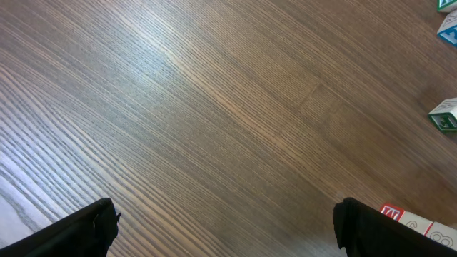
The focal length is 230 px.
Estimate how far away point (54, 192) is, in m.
0.257
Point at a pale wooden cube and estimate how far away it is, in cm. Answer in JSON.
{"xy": [443, 114], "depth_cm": 27.1}
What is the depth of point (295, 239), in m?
0.275
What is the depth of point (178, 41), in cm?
27.3
